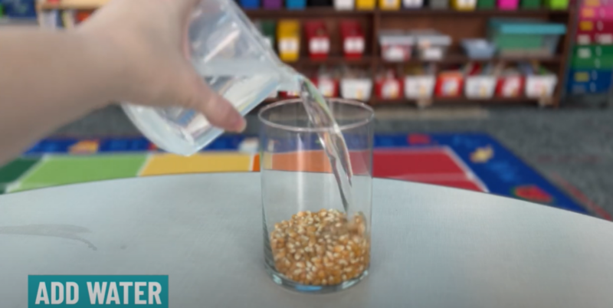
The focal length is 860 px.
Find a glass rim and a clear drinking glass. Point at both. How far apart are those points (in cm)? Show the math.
Glass rim: at (317, 129), depth ≈ 65.6 cm
Clear drinking glass: at (314, 198), depth ≈ 68.7 cm
Offset in the image plane ≈ 5.5 cm
Depth offset = 68.7 - 65.6 = 3.1 cm
Total distance = √(offset in the image plane² + depth offset²) = √(5.5² + 3.1²) = 6.3 cm
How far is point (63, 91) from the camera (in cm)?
59.4
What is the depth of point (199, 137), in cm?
68.3
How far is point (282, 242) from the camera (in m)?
0.676
